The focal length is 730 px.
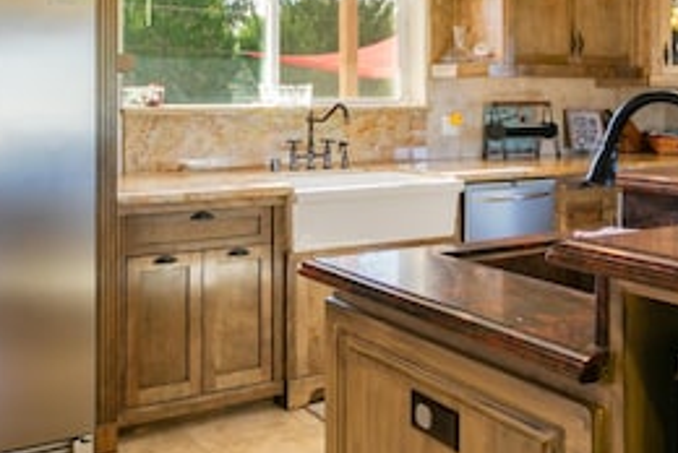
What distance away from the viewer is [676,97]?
1262 millimetres

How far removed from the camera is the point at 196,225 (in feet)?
8.86

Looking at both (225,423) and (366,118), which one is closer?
(225,423)

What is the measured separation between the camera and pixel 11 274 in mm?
2206

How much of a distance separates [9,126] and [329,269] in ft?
4.22

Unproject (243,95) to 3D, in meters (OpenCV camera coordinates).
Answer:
(-0.48, -0.65, 3.50)

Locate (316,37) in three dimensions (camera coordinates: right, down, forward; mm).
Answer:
(-124, -982, 3712)

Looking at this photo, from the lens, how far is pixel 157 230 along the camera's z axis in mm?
2606

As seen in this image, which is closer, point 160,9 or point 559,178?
point 160,9

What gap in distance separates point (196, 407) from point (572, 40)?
2.86m

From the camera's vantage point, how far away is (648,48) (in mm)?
4579

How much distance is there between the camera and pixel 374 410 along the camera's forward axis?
1.37 meters

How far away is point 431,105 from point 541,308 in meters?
3.08

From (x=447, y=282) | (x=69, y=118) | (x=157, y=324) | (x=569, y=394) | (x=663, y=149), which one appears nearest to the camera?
(x=569, y=394)

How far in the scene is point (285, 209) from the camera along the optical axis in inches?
114

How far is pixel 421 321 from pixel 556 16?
3333 mm

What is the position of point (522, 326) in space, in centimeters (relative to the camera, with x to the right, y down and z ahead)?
(24, 13, 112)

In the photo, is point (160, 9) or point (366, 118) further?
point (366, 118)

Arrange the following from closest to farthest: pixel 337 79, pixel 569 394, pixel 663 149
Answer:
pixel 569 394
pixel 337 79
pixel 663 149

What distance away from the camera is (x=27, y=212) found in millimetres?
2195

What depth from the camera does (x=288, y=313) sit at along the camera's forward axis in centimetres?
299

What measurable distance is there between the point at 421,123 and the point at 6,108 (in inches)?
99.0

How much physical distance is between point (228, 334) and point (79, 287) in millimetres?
687
